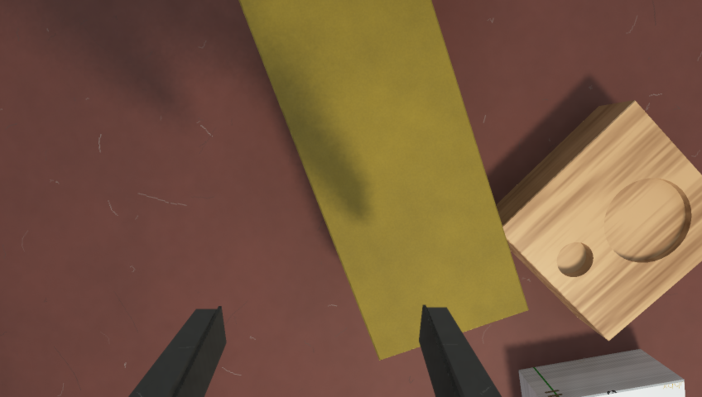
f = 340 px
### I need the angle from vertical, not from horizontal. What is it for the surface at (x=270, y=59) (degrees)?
90 degrees

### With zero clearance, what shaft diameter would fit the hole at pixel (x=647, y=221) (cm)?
5.2 cm

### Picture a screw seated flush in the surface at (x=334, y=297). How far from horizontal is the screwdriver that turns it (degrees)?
90 degrees

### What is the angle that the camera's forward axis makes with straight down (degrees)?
8 degrees

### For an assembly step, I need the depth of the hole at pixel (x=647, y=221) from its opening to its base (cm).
0.4 cm

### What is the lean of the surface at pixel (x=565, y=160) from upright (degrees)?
1 degree

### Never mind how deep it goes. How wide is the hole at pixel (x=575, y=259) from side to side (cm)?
2.2 cm

